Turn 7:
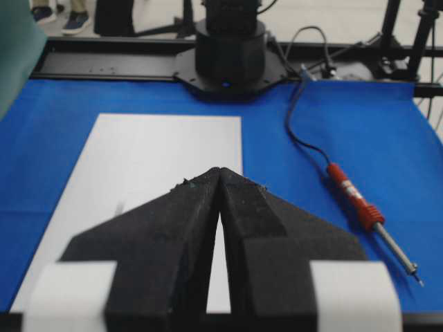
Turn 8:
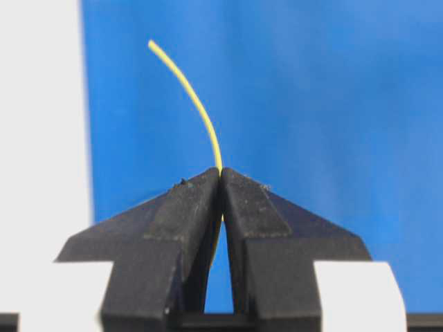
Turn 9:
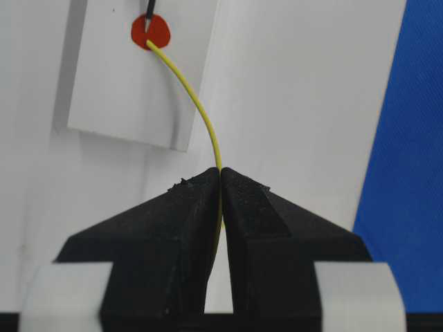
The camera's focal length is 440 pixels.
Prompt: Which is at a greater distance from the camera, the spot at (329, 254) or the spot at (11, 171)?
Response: The spot at (11, 171).

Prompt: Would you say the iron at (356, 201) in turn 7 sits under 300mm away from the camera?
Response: No.

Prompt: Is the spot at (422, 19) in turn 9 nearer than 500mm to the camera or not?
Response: Yes.

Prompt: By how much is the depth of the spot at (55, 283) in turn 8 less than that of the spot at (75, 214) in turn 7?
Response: 404mm.

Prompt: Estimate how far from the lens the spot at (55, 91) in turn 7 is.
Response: 701mm.

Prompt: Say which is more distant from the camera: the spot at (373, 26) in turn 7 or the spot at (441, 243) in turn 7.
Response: The spot at (373, 26) in turn 7.

